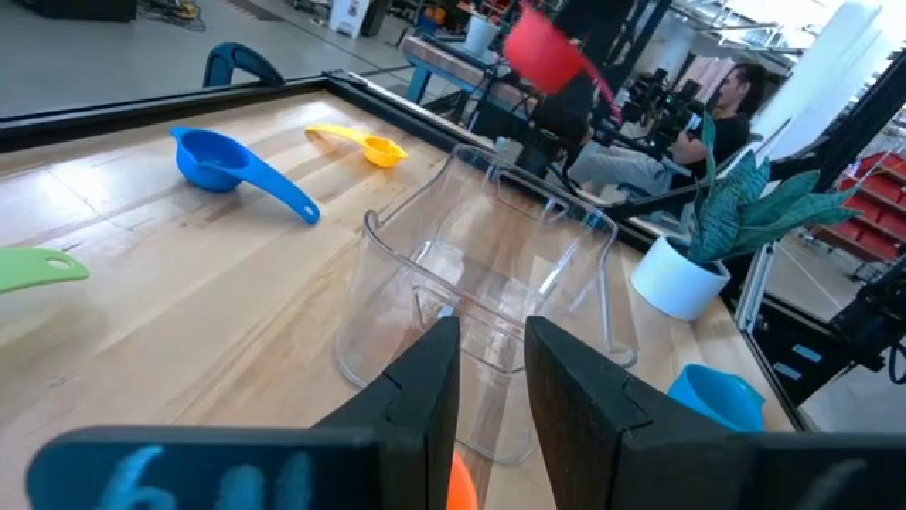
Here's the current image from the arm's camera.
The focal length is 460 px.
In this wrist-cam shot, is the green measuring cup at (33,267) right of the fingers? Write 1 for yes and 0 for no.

0

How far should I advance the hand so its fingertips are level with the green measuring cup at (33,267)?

12.4 cm

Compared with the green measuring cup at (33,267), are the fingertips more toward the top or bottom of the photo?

bottom

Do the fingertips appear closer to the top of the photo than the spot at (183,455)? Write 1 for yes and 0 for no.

1

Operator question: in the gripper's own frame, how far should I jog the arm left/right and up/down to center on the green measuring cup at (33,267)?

left by 23.1 cm; down by 2.9 cm

